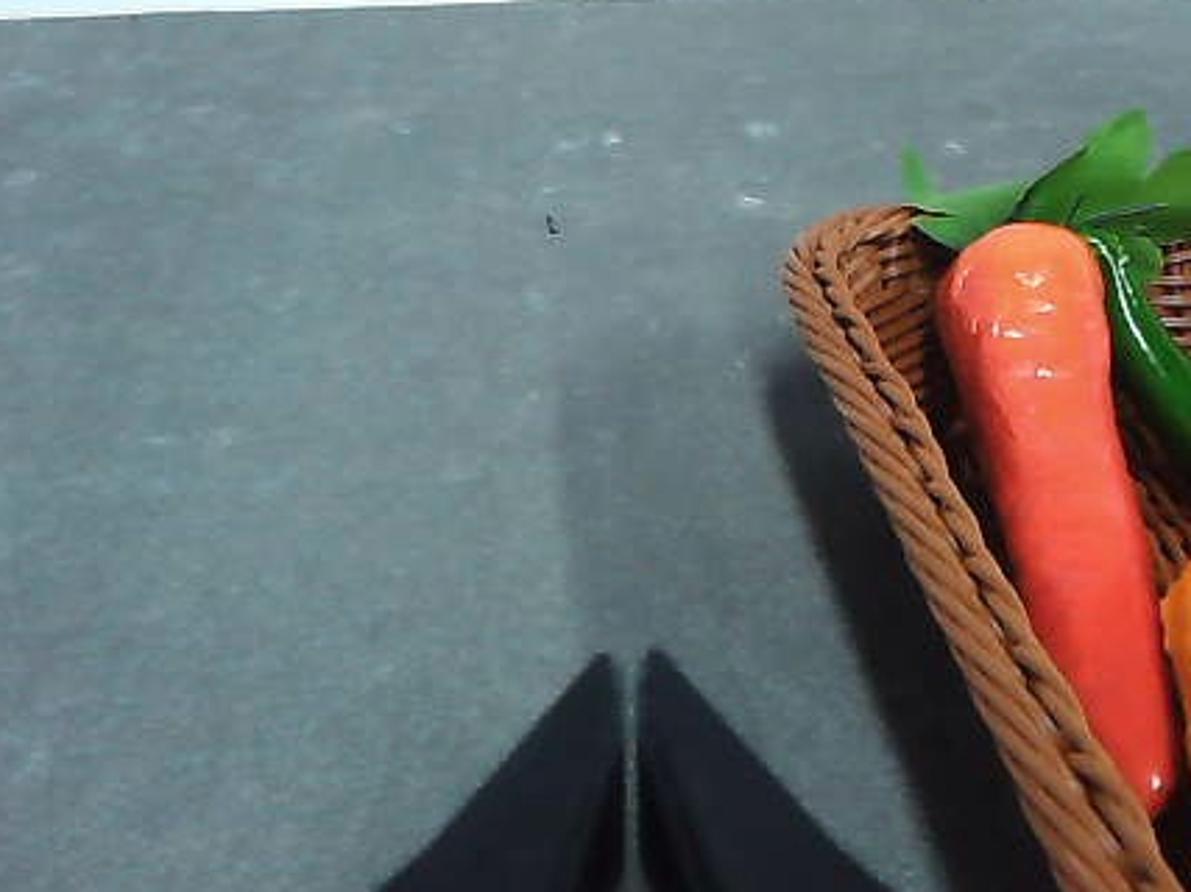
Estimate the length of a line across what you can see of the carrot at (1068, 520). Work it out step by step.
Actual size ≈ 2.9 cm
Opposite edges: (1003, 532), (1140, 507)
Apparent size = √((1140 - 1003)² + (532 - 507)²) = 139 px
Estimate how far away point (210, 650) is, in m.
0.29
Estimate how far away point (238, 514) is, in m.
0.33
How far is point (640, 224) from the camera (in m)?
0.48
